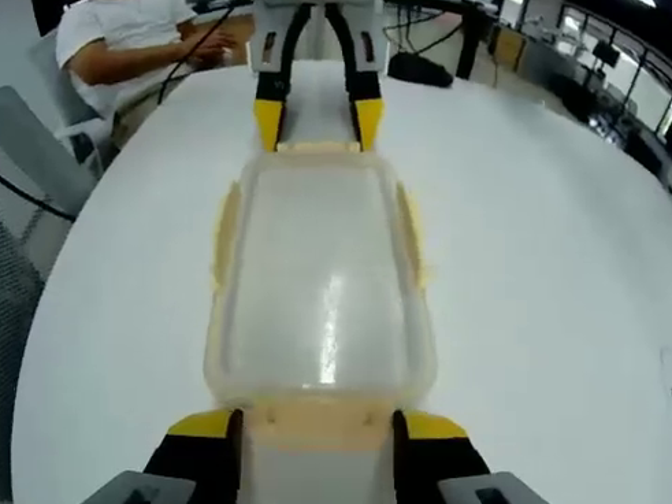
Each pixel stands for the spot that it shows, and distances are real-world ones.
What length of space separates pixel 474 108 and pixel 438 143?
136mm

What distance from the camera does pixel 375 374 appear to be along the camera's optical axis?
125mm

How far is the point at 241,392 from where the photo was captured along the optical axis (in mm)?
116

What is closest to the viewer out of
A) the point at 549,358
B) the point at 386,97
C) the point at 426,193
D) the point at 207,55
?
the point at 549,358

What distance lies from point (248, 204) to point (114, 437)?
164 millimetres

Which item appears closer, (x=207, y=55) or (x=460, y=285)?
(x=460, y=285)

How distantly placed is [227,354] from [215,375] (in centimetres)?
1.3

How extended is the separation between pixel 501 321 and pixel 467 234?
2.42 inches

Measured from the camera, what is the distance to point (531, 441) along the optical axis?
0.10 m

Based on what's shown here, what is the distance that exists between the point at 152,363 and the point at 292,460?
8.7 cm

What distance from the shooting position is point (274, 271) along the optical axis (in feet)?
0.51

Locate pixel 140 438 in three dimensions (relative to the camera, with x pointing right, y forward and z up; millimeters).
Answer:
(-96, 96, -90)

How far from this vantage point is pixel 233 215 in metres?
0.17

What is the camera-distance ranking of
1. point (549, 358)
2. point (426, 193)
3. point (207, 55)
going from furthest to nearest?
point (207, 55), point (426, 193), point (549, 358)

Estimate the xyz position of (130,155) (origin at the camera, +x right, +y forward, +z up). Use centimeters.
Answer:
(-20.5, 23.2, 10.7)

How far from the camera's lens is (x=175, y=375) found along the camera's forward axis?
0.12 meters

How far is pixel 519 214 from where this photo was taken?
0.650 feet

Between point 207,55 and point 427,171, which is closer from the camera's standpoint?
point 427,171

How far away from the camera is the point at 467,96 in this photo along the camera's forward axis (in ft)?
1.10

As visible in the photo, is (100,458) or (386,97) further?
(386,97)

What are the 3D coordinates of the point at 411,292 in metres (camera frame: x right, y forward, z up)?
(0.041, 0.151, -0.021)

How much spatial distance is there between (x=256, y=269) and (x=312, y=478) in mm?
111

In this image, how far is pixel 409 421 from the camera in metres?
0.09
